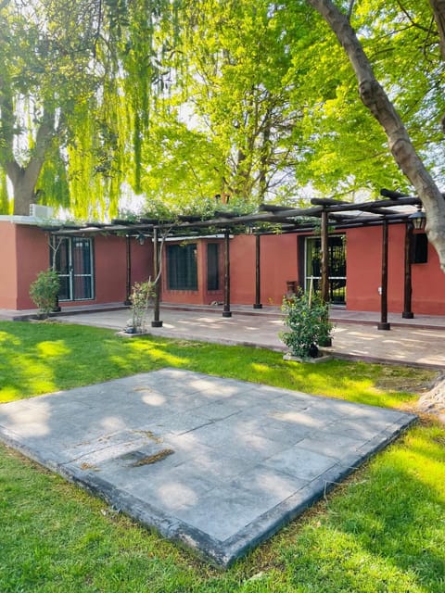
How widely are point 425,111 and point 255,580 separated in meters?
11.1

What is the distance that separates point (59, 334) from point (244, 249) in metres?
7.28

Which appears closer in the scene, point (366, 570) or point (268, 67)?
point (366, 570)

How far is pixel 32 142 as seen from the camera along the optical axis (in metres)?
10.2

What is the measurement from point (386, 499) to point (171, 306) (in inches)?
466

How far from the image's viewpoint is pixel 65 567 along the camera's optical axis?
2072 millimetres

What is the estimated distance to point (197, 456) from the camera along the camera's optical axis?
10.6 ft

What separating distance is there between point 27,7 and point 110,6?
142cm

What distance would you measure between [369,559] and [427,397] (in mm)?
2888

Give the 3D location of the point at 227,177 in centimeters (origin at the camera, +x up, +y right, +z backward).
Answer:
(477, 20, -1719)

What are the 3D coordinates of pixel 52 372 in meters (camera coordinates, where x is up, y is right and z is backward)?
(-1.04, -2.34, -5.92)

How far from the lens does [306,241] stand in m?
13.2

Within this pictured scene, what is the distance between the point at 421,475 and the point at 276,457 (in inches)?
39.4

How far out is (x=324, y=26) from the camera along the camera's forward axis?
29.5 ft

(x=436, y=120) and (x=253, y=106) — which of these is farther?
(x=253, y=106)

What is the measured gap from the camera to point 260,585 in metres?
1.96

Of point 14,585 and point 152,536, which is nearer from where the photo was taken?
point 14,585

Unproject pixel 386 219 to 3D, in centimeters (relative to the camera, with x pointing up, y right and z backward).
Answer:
(161, 341, -896)

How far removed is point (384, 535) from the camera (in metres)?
2.31

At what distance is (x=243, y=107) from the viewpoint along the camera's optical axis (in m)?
15.7

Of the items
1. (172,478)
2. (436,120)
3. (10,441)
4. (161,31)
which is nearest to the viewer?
(172,478)

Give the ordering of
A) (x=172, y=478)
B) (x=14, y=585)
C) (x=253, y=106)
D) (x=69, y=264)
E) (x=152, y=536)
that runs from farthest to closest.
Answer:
(x=253, y=106), (x=69, y=264), (x=172, y=478), (x=152, y=536), (x=14, y=585)

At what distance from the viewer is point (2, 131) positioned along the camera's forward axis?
18.5ft
